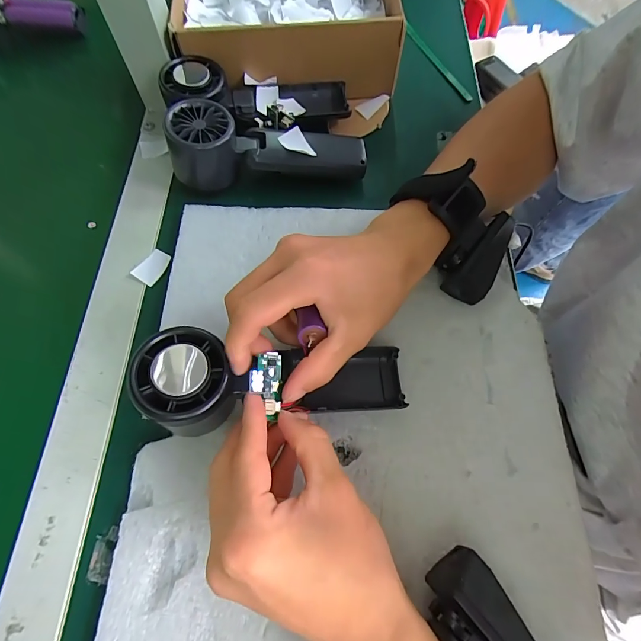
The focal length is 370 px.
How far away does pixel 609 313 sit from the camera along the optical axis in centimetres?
24.4

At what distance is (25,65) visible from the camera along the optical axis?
433 millimetres

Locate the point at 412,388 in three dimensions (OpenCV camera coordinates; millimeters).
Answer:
(65, 48, 262)

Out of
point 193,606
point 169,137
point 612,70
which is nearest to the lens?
point 193,606

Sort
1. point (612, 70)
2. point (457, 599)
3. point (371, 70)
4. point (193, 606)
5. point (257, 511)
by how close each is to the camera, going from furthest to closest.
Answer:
1. point (371, 70)
2. point (612, 70)
3. point (193, 606)
4. point (457, 599)
5. point (257, 511)

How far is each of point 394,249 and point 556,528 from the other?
196mm

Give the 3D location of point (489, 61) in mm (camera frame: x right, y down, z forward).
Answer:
(416, -638, 914)

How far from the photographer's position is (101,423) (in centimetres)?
25.6

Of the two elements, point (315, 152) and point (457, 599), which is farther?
point (315, 152)

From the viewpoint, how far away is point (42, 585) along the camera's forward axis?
22.0cm

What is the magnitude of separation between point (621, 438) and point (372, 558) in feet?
0.66

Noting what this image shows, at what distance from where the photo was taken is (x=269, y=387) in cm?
21.7

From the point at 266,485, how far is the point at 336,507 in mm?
34

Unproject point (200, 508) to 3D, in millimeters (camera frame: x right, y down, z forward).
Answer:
(-74, 116, 228)

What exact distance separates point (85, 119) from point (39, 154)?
0.09 metres

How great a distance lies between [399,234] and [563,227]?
68.2 centimetres

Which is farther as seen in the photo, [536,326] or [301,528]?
[536,326]

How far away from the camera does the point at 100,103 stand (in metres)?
0.40

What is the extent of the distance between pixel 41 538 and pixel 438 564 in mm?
241

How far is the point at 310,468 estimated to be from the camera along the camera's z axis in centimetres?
18.2

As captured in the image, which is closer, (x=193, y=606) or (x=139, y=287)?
(x=193, y=606)

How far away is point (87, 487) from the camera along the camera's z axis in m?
0.24

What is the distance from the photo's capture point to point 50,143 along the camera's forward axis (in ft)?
1.48
